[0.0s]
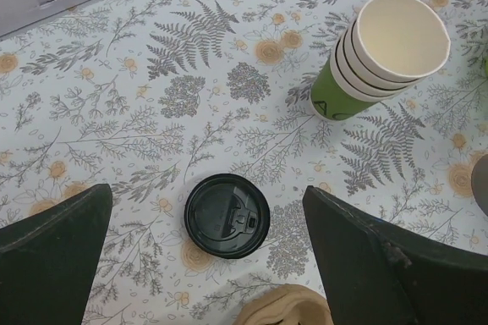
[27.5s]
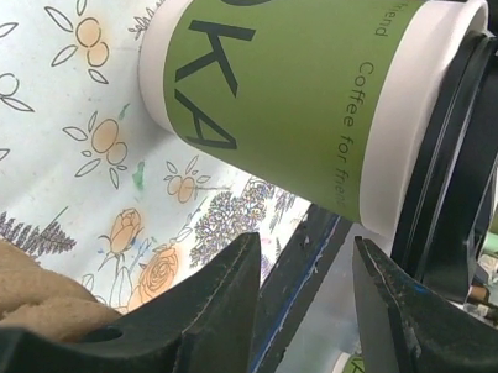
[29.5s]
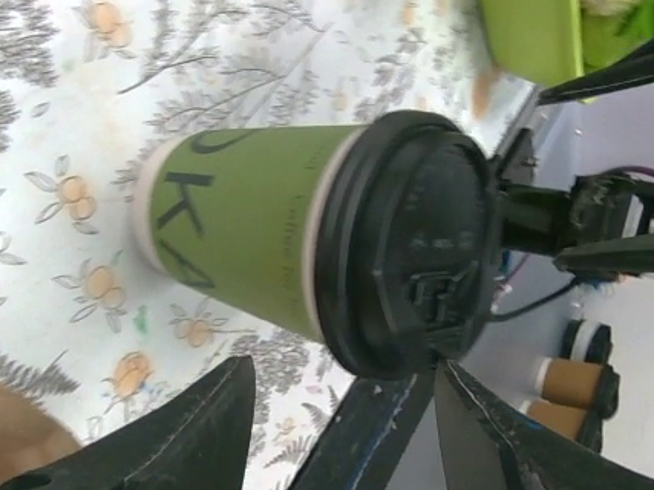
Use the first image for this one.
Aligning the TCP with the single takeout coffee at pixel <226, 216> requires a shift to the right.
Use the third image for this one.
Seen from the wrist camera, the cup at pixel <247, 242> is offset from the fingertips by 3.1 cm to the left.
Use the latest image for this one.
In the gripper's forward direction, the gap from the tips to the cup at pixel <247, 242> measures 5.4 cm.
